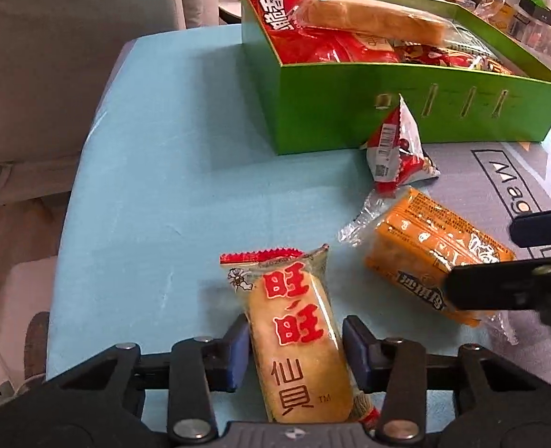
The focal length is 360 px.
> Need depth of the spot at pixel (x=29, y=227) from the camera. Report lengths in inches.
Approximately 33.3 inches.
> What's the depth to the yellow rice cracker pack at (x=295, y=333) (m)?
Approximately 0.134 meters.
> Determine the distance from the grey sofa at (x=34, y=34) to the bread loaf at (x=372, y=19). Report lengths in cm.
Approximately 40.8 centimeters.
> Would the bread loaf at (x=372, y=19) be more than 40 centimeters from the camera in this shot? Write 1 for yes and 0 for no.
0
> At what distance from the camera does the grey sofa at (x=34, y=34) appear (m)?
Approximately 0.333 meters.
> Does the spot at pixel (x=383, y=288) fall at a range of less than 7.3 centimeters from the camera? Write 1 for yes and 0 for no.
0
